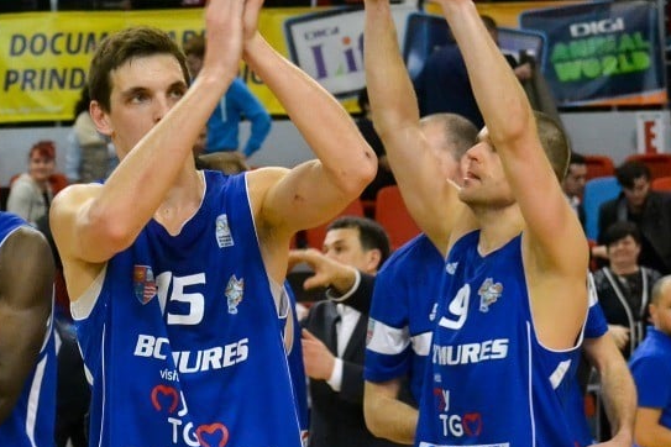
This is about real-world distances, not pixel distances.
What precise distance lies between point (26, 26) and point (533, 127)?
36.4 ft

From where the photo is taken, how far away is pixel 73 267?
13.3 feet

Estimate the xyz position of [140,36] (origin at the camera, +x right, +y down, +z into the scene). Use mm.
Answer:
(-447, -430, 4011)

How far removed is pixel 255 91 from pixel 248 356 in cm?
1174

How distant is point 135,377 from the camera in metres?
3.97

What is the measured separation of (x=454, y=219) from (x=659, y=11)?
462 inches

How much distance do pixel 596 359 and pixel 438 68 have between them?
8246 millimetres

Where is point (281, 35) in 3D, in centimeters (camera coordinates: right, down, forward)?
(-49, -168, 1570)

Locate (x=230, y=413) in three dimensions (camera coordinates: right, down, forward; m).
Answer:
(-0.23, 0.42, 3.92)

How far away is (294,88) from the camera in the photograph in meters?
3.76

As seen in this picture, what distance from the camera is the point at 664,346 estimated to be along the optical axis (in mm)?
8420

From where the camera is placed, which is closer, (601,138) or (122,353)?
(122,353)

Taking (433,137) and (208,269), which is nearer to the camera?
(208,269)

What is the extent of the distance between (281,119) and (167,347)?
12.0 meters

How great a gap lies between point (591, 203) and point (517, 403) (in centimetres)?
1019

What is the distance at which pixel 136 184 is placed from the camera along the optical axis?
12.1 feet

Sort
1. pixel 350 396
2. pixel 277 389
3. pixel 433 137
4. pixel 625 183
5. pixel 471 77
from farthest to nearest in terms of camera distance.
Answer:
pixel 625 183 > pixel 350 396 > pixel 433 137 > pixel 471 77 > pixel 277 389

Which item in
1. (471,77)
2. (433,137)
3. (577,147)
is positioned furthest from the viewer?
(577,147)

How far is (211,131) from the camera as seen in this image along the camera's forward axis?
13.7m

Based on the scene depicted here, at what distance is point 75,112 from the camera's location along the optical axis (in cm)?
1445

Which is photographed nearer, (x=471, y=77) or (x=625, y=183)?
(x=471, y=77)

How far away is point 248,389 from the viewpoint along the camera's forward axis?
394cm

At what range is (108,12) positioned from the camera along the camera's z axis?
50.3 ft
